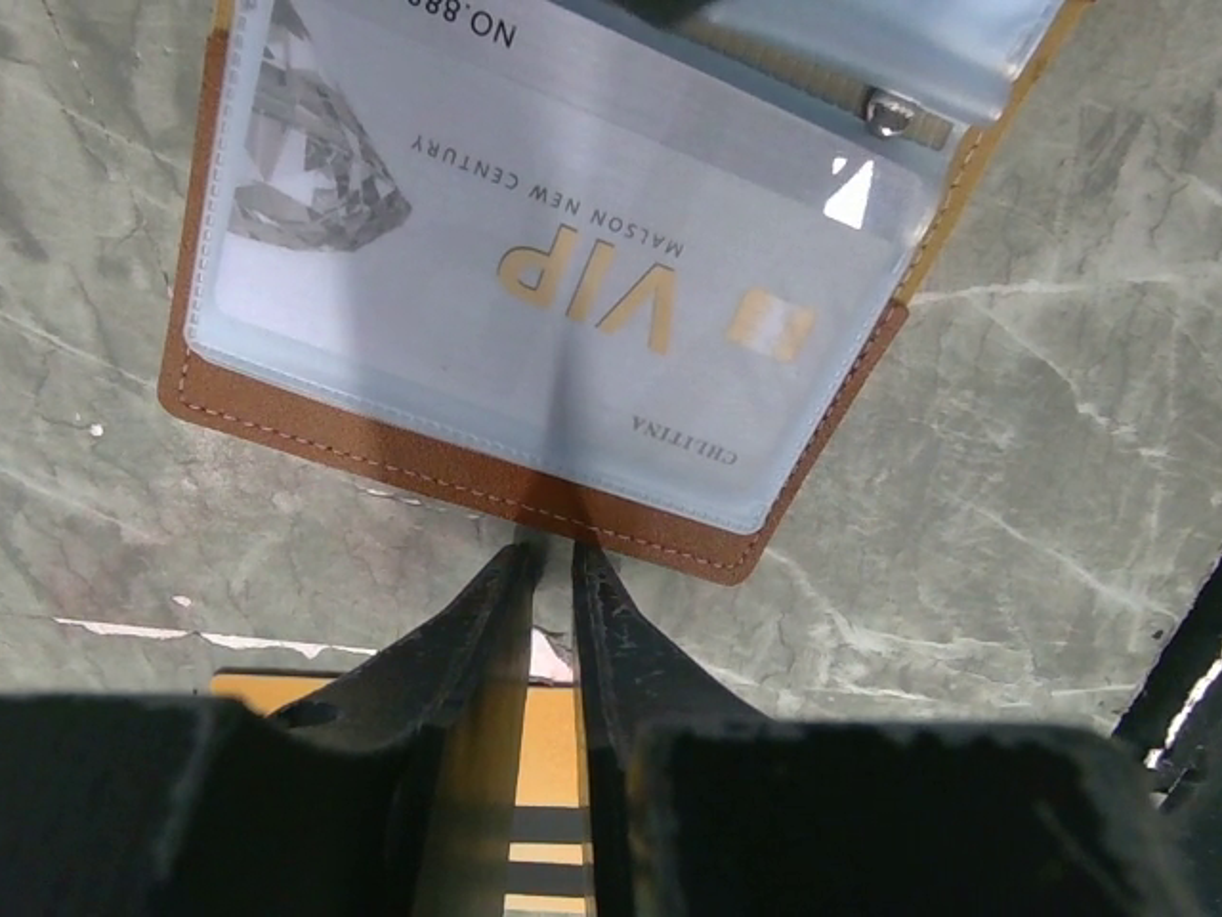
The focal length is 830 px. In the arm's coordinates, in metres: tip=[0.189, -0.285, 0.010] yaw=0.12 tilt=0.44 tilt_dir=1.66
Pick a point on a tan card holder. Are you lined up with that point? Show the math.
Tan card holder: at (212, 396)
Spot straight below the gripper: (550, 554)
Offset right in the image ≈ -0.053 m
Offset up in the image ≈ 0.033 m
Image right, in the arm's axes = (cos(yaw), sin(yaw)) = (cos(0.12), sin(0.12)) = (0.993, 0.120)
Image up, in the arm's axes = (-sin(yaw), cos(yaw)) = (-0.120, 0.993)
Move = offset right * image right + offset up * image up = -0.053 * (0.993, 0.120) + 0.033 * (-0.120, 0.993) = (-0.057, 0.026) m
Goal = tip + move = (0.189, -0.285) + (-0.057, 0.026) = (0.132, -0.259) m
Length of the move = sqrt((-0.057)^2 + 0.026^2) = 0.063 m
Lined up (within 0.02 m)? 0.063 >= 0.02, so no
